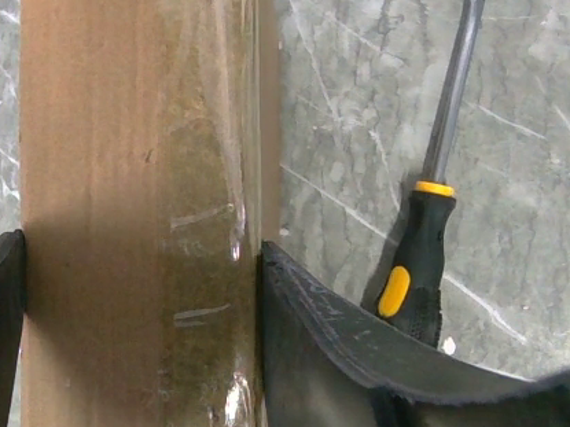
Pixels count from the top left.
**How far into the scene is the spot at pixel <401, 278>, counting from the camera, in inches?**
about 11.3 in

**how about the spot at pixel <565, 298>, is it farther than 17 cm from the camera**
yes

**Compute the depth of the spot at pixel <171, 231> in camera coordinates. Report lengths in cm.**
about 13.3 cm

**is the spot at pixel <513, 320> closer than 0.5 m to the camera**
yes

